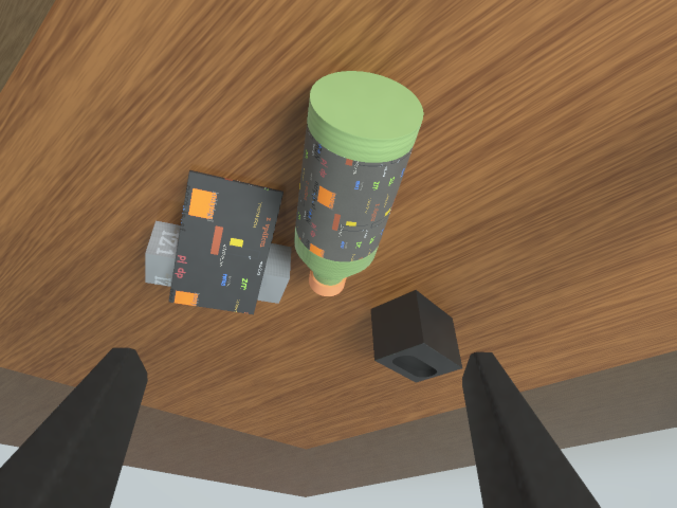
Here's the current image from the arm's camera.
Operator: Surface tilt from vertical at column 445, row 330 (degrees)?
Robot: 0
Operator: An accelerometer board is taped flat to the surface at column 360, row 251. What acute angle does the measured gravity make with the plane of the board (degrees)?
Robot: 66
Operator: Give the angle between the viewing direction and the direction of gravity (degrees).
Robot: 52
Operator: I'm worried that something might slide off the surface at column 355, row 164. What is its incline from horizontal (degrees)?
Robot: 8
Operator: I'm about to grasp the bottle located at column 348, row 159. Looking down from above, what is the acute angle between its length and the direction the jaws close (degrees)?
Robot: 82
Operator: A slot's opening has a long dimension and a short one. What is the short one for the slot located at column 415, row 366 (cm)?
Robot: 2.5
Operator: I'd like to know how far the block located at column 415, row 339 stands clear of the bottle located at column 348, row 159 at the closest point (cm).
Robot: 9.2
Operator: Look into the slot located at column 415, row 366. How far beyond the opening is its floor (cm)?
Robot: 0.7
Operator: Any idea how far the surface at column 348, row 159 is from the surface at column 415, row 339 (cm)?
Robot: 23.0
